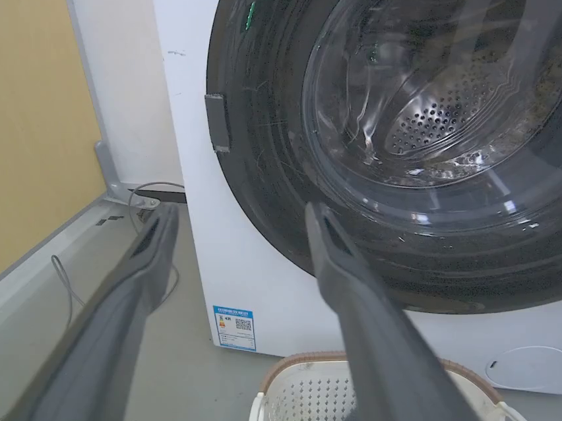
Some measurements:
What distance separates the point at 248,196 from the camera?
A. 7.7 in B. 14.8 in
B
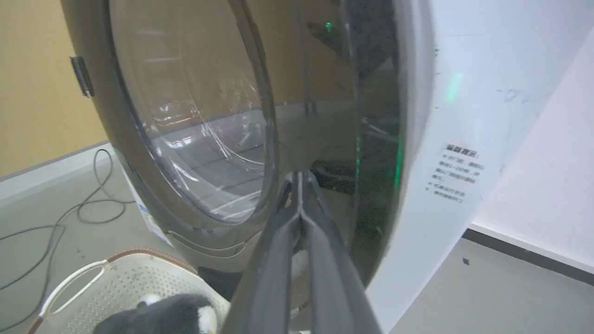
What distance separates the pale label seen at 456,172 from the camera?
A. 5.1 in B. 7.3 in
B
